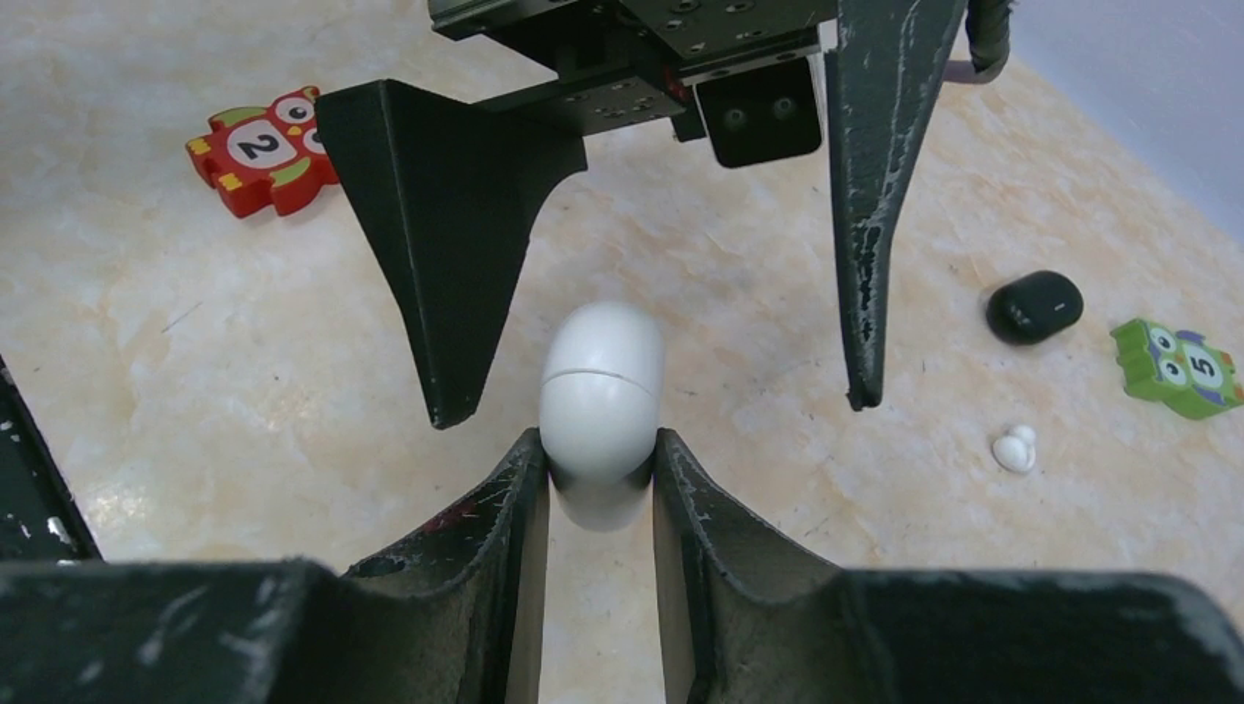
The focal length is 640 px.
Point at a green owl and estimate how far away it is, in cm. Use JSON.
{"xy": [1172, 368], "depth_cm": 38.0}
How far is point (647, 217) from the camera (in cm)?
35.8
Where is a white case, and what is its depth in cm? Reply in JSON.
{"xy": [600, 383], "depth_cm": 11.8}
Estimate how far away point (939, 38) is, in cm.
9.7
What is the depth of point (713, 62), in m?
0.18
